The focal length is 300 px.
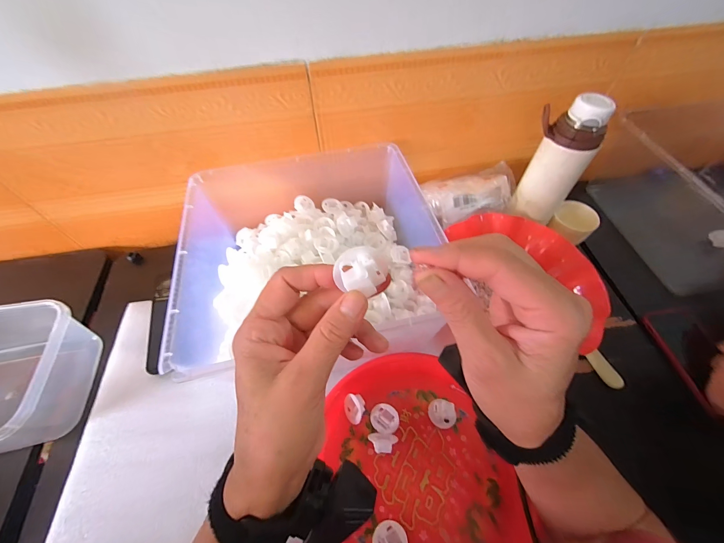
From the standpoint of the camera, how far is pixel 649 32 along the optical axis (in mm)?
417

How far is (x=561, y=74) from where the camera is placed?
0.43m

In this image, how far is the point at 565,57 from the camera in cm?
41.5

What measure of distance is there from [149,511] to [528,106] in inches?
28.36

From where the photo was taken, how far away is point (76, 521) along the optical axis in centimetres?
32.8

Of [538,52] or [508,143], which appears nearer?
[538,52]

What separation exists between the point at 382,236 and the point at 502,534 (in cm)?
37.0

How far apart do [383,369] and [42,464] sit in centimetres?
42.9

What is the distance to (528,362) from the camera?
0.15m

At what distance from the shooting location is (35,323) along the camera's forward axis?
1.487 feet

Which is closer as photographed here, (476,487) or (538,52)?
(476,487)

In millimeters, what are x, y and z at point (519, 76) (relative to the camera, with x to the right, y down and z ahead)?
(222, -274, 428)

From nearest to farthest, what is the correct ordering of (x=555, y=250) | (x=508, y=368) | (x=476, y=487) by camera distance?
(x=508, y=368) → (x=476, y=487) → (x=555, y=250)

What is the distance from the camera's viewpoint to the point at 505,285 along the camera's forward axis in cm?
15.2

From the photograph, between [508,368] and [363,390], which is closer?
[508,368]

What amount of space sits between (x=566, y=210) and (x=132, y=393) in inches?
28.90

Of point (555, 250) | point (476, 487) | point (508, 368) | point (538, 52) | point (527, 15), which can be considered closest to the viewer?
point (508, 368)

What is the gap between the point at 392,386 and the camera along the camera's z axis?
15.20 inches

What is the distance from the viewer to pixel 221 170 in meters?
0.44

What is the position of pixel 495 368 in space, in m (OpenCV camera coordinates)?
(0.067, 0.049, 0.153)

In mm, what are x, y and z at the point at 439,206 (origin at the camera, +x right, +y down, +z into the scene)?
(123, -103, 484)

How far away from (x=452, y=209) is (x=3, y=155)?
62.7cm
